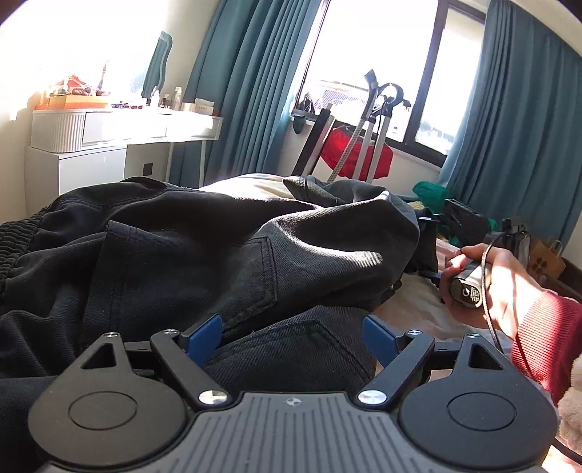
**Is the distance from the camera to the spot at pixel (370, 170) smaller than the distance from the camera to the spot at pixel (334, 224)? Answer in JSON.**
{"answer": false}

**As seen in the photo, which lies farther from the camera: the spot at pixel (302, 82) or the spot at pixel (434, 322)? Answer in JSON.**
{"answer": "spot at pixel (302, 82)"}

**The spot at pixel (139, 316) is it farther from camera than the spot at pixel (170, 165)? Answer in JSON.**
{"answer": false}

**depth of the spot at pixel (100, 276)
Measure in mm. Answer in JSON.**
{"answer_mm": 164}

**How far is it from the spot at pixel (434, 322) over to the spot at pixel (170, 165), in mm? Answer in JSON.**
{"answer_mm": 1937}

